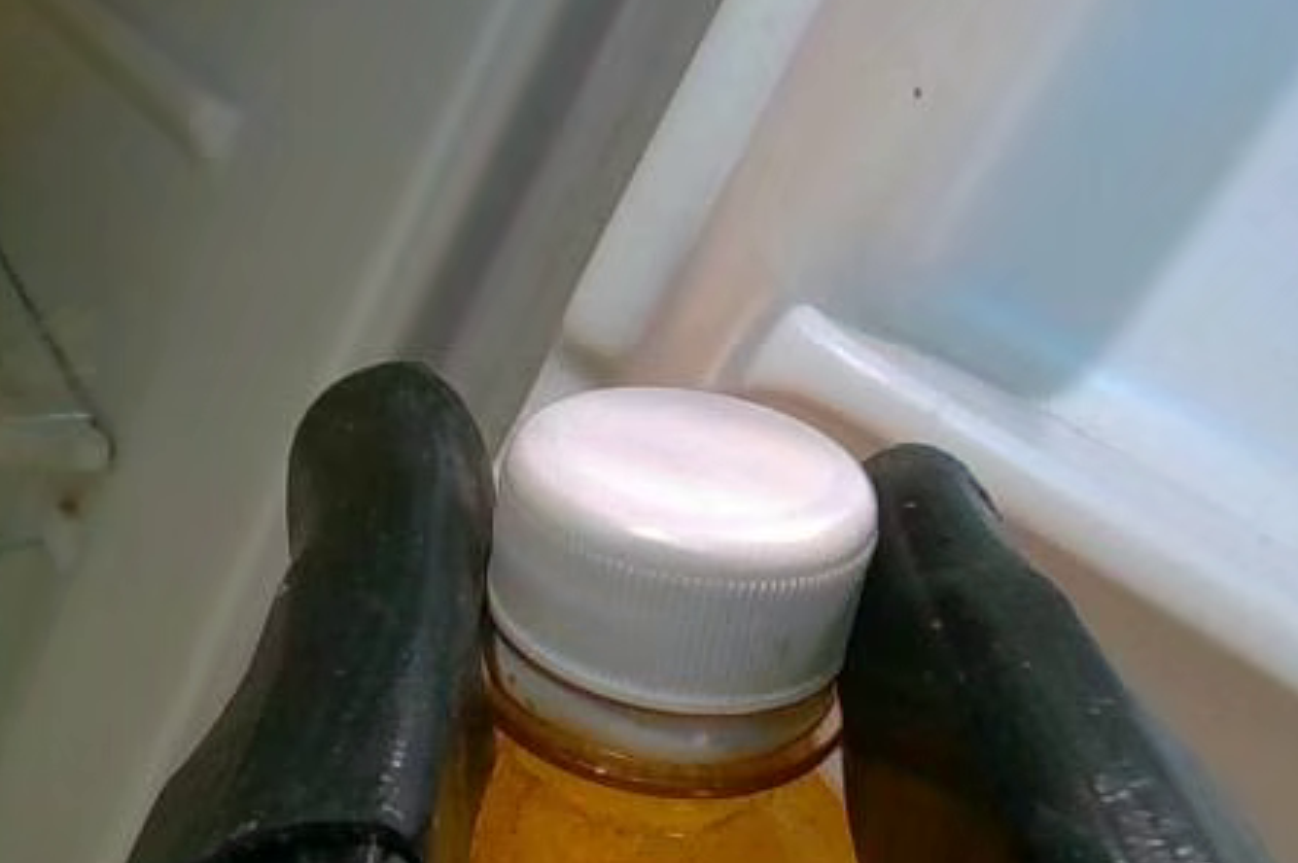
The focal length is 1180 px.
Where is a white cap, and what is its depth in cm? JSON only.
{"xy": [684, 540], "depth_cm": 7.6}
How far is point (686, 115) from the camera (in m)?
0.13
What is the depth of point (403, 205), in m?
0.26
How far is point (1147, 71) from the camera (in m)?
0.17
